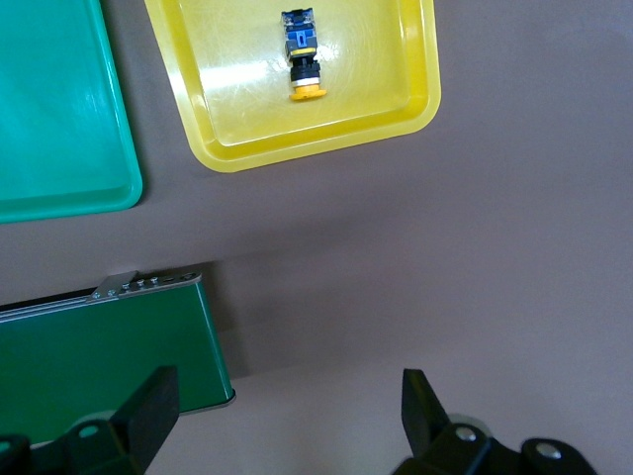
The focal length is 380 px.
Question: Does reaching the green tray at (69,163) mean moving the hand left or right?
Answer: Left

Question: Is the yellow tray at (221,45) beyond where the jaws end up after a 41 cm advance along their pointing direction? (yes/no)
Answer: No

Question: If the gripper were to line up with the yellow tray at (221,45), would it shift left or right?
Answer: Left

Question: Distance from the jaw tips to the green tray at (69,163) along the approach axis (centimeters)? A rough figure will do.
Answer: About 25 cm

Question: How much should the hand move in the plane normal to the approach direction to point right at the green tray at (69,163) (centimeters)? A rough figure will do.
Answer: Left: 25 cm / up: 11 cm

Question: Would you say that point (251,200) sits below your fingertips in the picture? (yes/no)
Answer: No

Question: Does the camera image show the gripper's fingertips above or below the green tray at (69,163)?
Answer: Below

